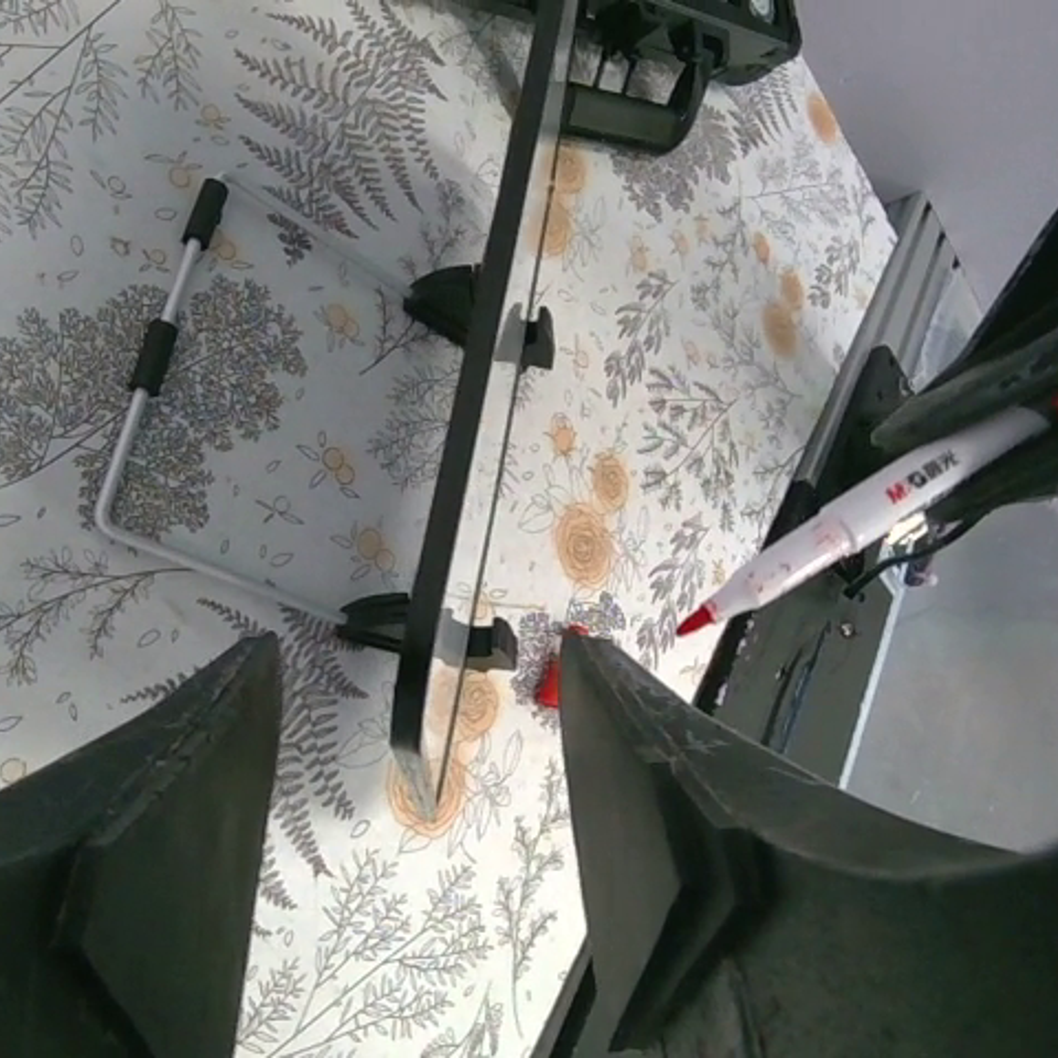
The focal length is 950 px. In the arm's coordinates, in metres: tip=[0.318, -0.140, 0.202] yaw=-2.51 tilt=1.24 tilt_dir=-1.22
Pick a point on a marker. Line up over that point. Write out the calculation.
Marker: at (937, 468)
Where the gripper would land: (390, 664)
Offset right in the picture ≈ 0.083 m
Offset up in the picture ≈ 0.037 m
Picture right, in the arm's axes = (cos(yaw), sin(yaw)) = (cos(-2.51), sin(-2.51)) = (-0.807, -0.590)
Picture up, in the arm's axes = (-sin(yaw), cos(yaw)) = (0.590, -0.807)
Move = offset right · picture right + offset up · picture up = 0.083 · (-0.807, -0.590) + 0.037 · (0.590, -0.807) = (-0.045, -0.079) m
Goal = tip + move = (0.318, -0.140) + (-0.045, -0.079) = (0.273, -0.219) m
Distance to move = √((-0.045)² + (-0.079)²) = 0.091 m
Lined up to begin with (within 0.02 m)? 0.091 ≥ 0.02, so no
